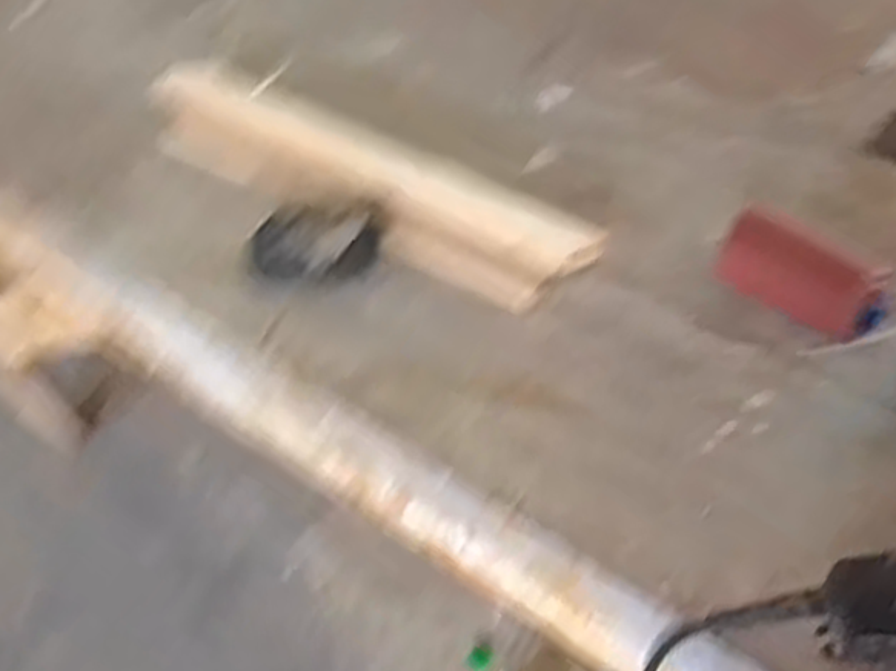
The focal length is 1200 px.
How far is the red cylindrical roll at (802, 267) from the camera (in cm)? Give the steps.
Opposite edges: (725, 236), (883, 320)
True span ~ 12.3 cm
Span in pixels = sqrt((883 - 725)**2 + (320 - 236)**2) = 179 px
Depth = focal length * true span / span in pixels = 1200 * 12.3 / 179 = 82.5 cm
